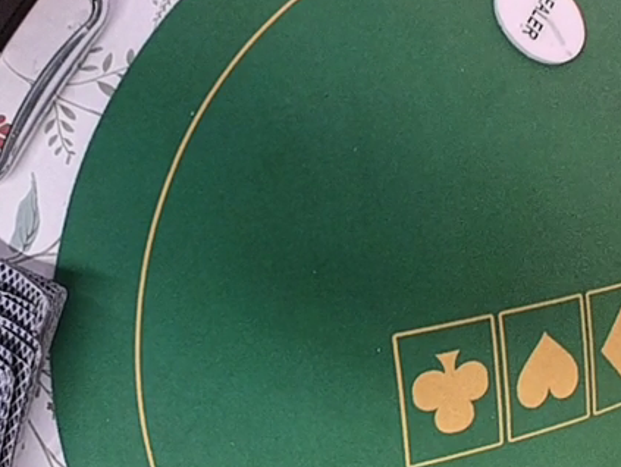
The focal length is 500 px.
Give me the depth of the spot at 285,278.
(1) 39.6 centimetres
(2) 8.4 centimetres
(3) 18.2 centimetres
3
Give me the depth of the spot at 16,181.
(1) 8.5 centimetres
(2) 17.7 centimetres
2
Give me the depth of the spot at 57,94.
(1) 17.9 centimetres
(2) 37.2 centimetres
1
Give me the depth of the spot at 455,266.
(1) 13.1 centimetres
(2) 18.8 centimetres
2
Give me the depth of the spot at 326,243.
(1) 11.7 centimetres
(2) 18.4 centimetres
2
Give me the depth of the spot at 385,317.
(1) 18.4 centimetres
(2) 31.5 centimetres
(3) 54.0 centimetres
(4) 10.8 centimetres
1
